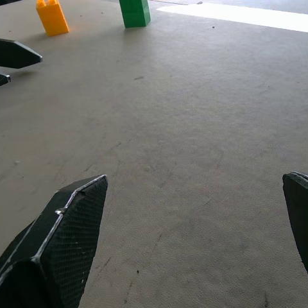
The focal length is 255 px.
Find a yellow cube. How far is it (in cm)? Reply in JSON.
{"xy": [52, 16], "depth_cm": 35.5}
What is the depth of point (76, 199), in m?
0.074
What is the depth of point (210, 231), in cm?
12.4
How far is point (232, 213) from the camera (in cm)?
12.9
